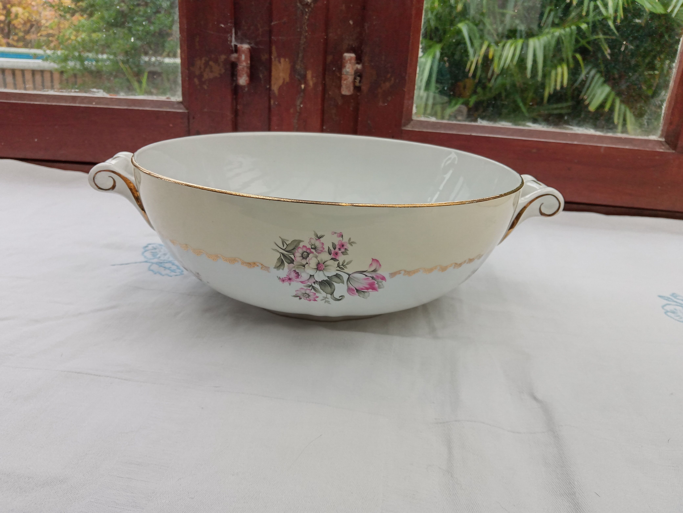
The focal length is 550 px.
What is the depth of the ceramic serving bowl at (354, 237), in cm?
36.6
